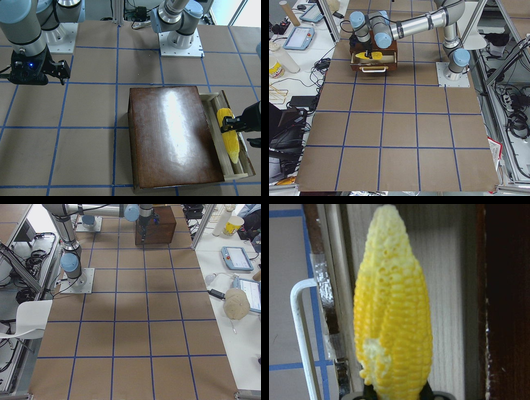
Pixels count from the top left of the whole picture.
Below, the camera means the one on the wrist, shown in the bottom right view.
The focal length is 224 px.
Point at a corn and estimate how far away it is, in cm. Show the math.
Location: (392, 329)
Edges: (353, 313), (429, 309)
Size in the image = √((429 − 353)² + (313 − 309)²) = 76 px
Actual size ≈ 4.0 cm
Distance = focal length × actual size / size in the image = 224 × 4.0 / 76 = 11.8 cm
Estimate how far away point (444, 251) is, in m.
0.229
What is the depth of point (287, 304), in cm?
35.5
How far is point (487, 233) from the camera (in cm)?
14.5
